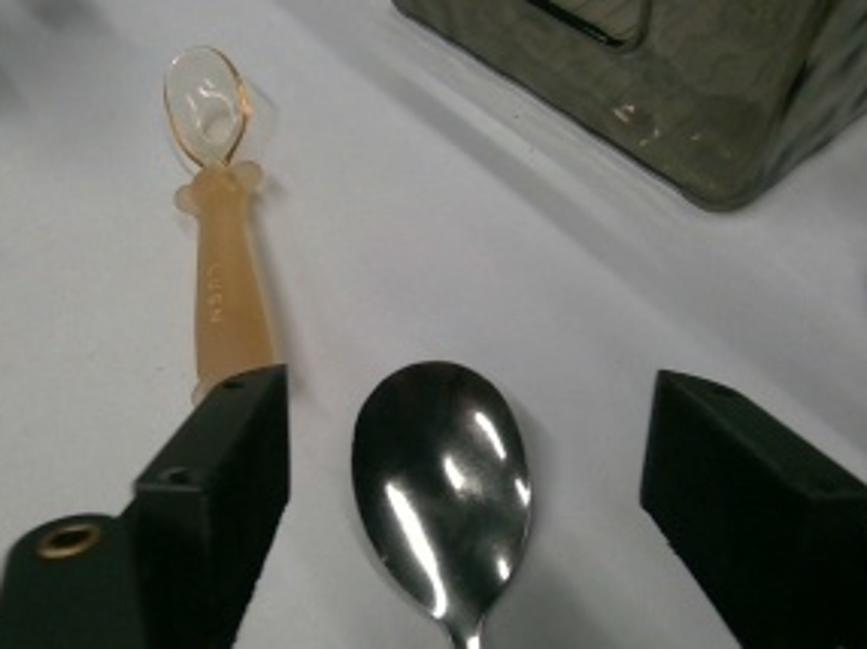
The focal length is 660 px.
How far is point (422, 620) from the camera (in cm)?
13.0
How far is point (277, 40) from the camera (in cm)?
23.7
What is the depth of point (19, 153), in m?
0.232
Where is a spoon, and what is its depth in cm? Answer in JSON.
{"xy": [441, 462], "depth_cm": 13.1}
